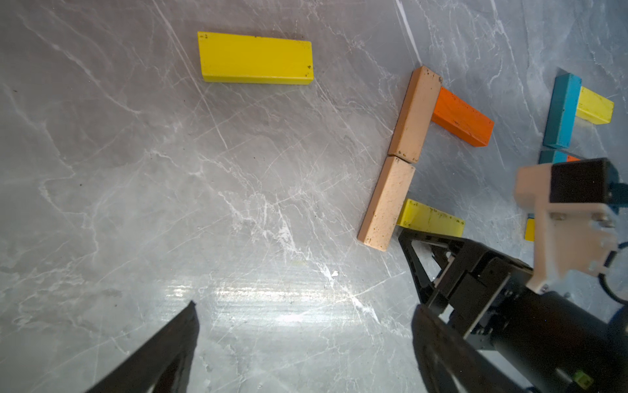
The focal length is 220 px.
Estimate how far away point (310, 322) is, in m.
0.23
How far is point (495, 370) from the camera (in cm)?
6.3
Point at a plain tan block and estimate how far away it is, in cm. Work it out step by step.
Position in the image: (397, 171)
Edges: (370, 246), (402, 159)
Apparent size = sqrt((402 - 370)^2 + (246 - 159)^2) = 93 px
True size: about 8.9 cm
Distance from the camera = focal length * true size / apparent size = 220 * 8.9 / 93 = 21.1 cm
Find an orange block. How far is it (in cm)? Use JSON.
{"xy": [456, 116], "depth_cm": 24.0}
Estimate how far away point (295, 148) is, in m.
0.20
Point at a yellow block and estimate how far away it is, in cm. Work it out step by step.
Position in the image: (238, 59)
Edges: (200, 56), (312, 60)
Apparent size = sqrt((312 - 200)^2 + (60 - 56)^2) = 112 px
True size: about 8.9 cm
Distance from the camera = focal length * true size / apparent size = 220 * 8.9 / 112 = 17.5 cm
